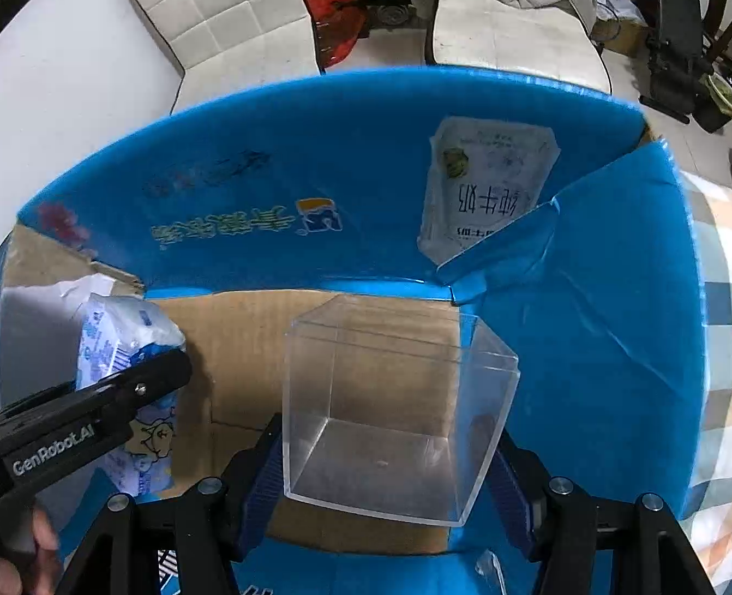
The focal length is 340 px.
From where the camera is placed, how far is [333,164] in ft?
0.365

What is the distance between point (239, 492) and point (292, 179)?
0.343 ft

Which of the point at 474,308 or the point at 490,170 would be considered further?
the point at 474,308

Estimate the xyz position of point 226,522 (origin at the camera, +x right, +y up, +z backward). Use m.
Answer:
(-0.034, -0.051, -0.060)

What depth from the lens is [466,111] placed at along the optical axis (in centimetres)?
8.6

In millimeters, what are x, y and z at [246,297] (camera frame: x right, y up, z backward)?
(-74, 1, -200)

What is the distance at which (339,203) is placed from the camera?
5.10 inches

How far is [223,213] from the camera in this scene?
137 mm

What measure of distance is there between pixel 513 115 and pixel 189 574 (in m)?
0.139

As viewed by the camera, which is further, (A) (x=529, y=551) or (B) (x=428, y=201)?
(B) (x=428, y=201)

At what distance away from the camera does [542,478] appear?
0.070m

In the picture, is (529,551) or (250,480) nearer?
(529,551)

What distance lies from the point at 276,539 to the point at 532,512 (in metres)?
0.194

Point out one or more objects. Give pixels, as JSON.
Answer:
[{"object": "blue box", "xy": [578, 343]}, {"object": "clear container", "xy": [393, 414]}]

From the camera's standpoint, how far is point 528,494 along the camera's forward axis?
0.065 meters

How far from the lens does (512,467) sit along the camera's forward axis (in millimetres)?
78

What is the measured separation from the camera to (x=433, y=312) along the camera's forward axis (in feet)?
0.574
